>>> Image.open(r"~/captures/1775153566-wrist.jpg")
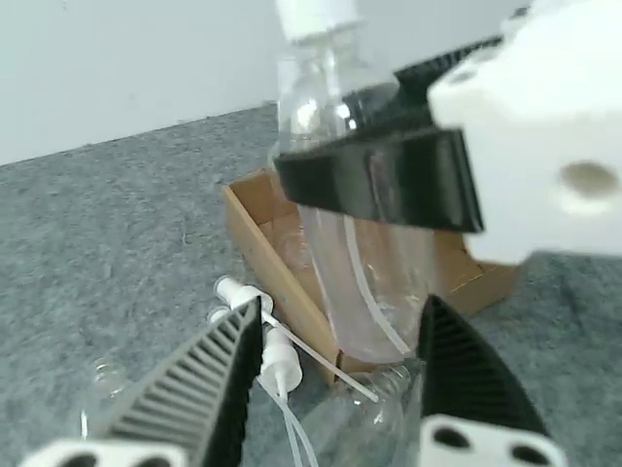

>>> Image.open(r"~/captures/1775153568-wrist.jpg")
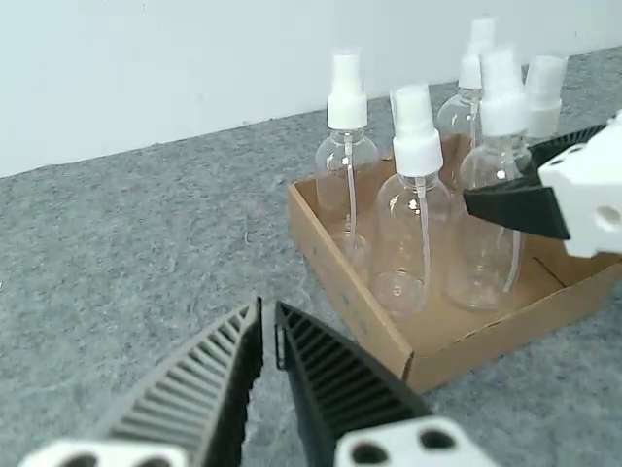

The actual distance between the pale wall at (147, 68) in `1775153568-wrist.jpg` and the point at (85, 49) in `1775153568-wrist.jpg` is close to 0.05 m.
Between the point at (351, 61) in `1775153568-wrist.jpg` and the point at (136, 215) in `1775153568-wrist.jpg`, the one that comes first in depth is the point at (351, 61) in `1775153568-wrist.jpg`.
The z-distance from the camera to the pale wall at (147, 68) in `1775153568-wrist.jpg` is 0.41 m.
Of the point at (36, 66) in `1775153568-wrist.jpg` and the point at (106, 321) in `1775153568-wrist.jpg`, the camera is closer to the point at (106, 321) in `1775153568-wrist.jpg`.
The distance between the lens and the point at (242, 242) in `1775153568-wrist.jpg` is 0.32 m.
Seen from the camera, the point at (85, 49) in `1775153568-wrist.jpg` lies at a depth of 0.38 m.
